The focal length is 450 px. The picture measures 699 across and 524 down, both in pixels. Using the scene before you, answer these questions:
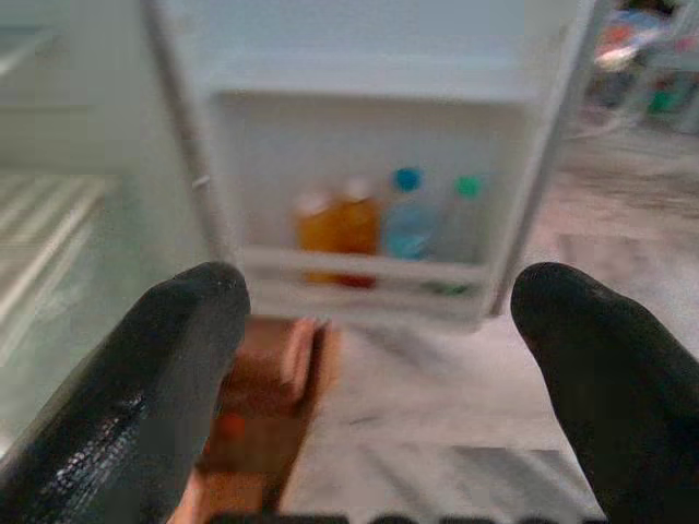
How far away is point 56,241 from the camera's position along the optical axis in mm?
462

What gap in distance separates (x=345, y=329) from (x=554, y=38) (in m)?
0.67

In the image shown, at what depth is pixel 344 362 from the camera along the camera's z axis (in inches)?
35.14

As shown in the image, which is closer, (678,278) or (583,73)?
(583,73)

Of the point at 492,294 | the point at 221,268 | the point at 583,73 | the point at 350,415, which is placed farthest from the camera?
the point at 350,415

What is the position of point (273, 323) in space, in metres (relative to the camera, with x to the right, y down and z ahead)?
(-0.131, 0.102, 0.744)

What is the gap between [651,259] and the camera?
110.7cm

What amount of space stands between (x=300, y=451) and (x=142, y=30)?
63.7cm

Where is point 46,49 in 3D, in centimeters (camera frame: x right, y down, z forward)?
(-28.4, -19.9, 41.2)

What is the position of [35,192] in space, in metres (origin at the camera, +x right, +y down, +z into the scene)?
(-0.340, -0.076, 0.476)

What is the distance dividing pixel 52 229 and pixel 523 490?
774 millimetres

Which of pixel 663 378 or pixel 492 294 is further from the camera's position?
pixel 492 294

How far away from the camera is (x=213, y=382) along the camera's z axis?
0.274 feet

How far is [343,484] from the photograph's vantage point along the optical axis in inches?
29.02

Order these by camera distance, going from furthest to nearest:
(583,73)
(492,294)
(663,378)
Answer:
1. (492,294)
2. (583,73)
3. (663,378)

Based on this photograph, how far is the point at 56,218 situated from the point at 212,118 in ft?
0.63

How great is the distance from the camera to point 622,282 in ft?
3.44

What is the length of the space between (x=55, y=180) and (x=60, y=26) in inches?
6.67

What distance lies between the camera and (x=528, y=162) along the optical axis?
17.36 inches

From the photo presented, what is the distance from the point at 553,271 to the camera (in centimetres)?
9.6

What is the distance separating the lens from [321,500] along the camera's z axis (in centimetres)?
71.8

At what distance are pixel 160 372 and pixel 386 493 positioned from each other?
30.04 inches
